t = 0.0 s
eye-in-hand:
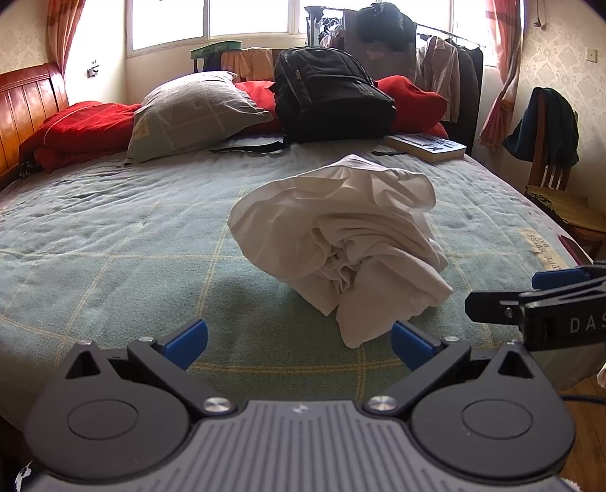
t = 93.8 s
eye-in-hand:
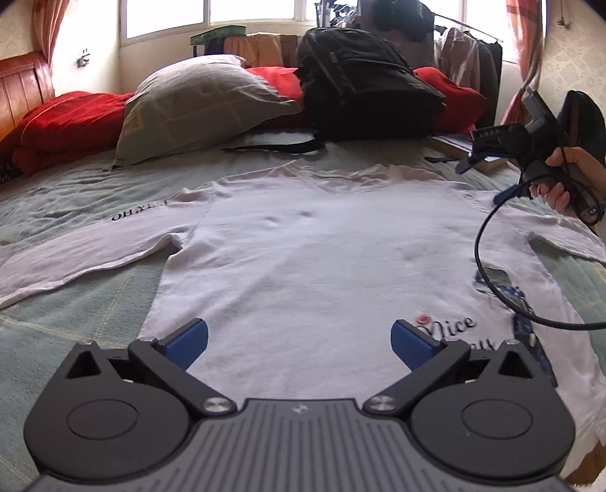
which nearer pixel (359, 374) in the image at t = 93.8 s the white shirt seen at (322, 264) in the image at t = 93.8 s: Pixel (359, 374) in the image at t = 93.8 s.
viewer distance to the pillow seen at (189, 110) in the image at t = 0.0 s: 70.7 cm.
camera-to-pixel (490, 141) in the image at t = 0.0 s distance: 167.6 cm.
